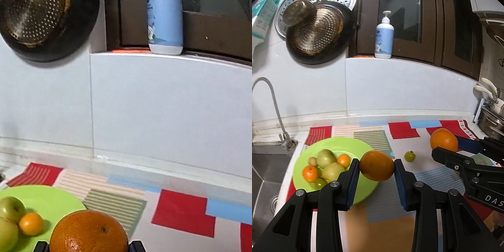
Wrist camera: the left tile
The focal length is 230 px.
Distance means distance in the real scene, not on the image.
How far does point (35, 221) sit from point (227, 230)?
304 millimetres

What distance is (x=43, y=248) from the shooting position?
95 millimetres

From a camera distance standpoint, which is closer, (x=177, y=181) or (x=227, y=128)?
(x=227, y=128)

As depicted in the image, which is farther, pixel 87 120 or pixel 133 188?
pixel 87 120

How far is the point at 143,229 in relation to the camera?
32.1 centimetres

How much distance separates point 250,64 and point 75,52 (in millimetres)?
325

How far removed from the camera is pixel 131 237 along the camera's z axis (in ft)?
0.997

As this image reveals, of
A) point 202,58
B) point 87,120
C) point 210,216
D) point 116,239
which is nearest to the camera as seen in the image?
point 116,239

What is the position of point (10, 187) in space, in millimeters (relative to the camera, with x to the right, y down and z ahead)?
(-224, 114, 393)

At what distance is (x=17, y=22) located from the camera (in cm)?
37.5

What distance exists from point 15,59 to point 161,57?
1.016 ft

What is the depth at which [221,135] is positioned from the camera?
37.5 cm

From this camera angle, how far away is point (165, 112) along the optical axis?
396mm

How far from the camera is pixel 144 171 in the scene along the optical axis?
1.384 feet

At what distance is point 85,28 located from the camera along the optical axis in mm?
378

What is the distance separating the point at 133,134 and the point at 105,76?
0.386 ft

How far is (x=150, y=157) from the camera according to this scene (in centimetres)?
42.8

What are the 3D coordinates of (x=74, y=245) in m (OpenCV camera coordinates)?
(-0.023, 0.054, 0.091)

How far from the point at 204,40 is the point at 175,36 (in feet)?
0.246

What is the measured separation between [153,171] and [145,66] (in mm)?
190

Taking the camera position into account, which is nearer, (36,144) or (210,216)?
(210,216)

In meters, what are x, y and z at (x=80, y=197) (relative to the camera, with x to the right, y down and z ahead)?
(-0.083, 0.129, 0.395)

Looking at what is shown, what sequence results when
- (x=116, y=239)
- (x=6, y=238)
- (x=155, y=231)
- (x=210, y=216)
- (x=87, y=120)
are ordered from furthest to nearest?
(x=87, y=120) → (x=210, y=216) → (x=155, y=231) → (x=6, y=238) → (x=116, y=239)
